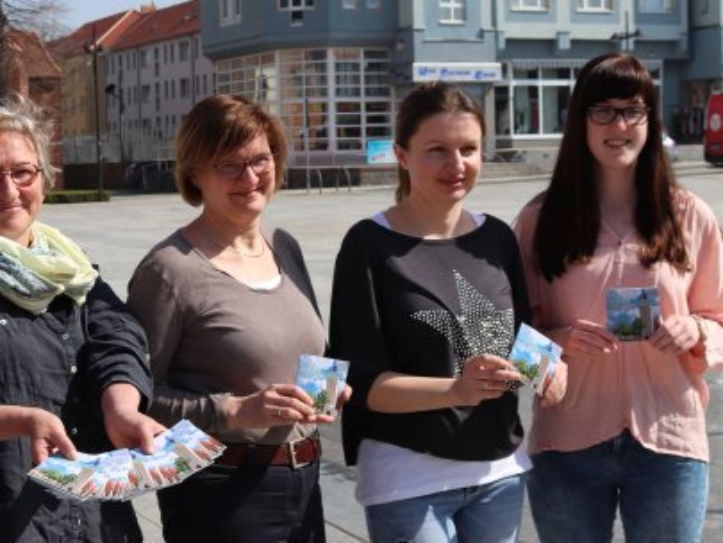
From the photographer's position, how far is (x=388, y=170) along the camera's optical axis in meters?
57.5

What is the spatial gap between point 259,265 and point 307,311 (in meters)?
0.18

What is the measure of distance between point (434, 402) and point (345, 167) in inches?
2162

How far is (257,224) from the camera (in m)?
3.99

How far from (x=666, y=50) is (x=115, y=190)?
2588 centimetres

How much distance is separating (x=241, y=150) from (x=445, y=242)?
1.94 ft

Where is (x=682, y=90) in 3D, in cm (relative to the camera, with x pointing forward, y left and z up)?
(6932, -1471, 832)

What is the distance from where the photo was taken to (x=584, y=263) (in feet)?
13.4

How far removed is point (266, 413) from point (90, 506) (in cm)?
48

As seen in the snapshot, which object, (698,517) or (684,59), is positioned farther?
(684,59)

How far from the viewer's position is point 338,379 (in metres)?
3.56

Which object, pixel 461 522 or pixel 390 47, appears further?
pixel 390 47

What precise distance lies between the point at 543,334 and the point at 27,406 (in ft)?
4.57

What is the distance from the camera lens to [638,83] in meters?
4.10

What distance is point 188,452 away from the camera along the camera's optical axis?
3.36m

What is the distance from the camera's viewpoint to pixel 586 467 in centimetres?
408

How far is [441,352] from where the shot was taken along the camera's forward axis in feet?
12.7

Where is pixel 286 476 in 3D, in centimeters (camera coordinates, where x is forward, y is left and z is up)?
(382, 19, -53)

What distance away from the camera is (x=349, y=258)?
153 inches

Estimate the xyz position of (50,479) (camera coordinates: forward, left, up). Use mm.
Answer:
(3185, 672, -450)

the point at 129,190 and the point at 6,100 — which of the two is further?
the point at 129,190
